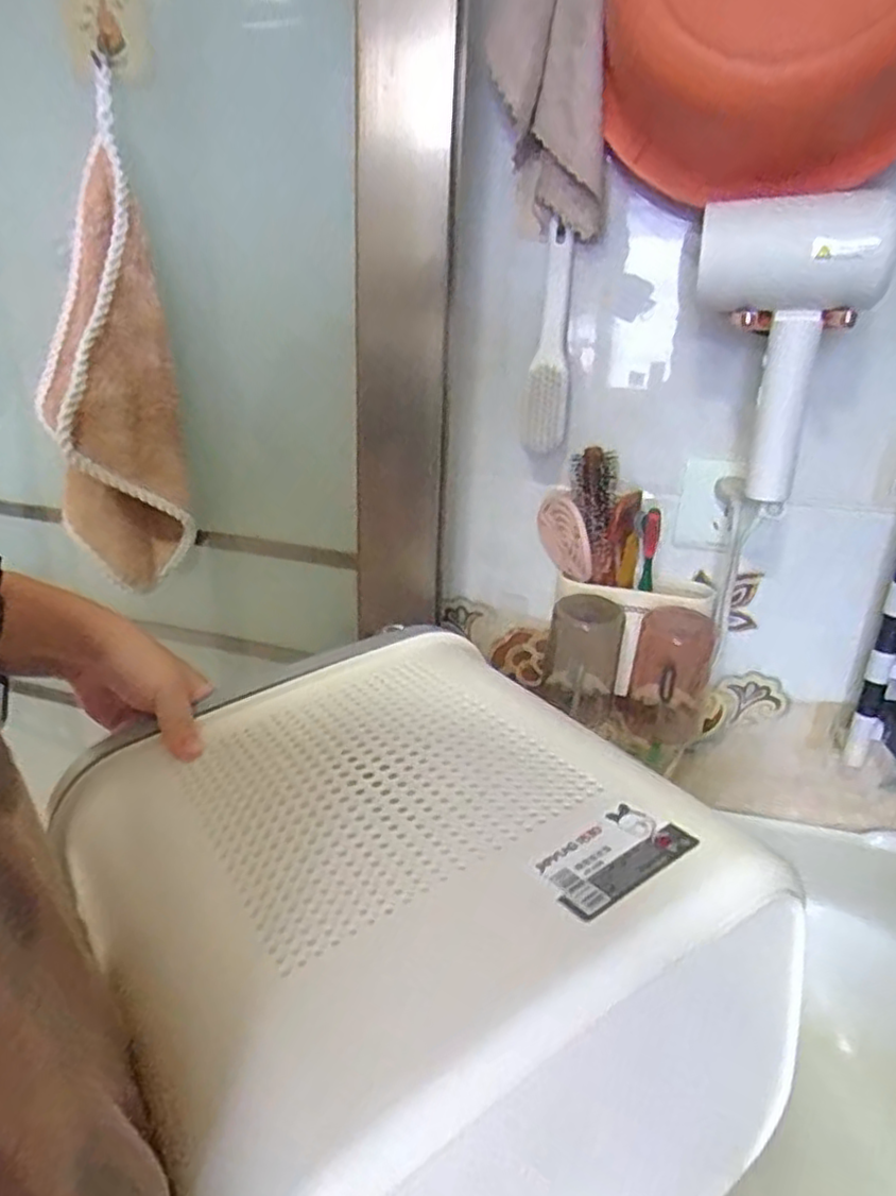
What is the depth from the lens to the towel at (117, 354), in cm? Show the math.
Edge pixels: (94, 56), (168, 575)
Physical size across the line of sight ≈ 43.4 cm
Size in pixels = √((168 − 94)² + (575 − 56)²) = 524 px
Focal length ≈ 720 px
Distance from the camera = focal length × physical size ÷ size in pixels = 720 × 43.4 ÷ 524 = 59.6 cm
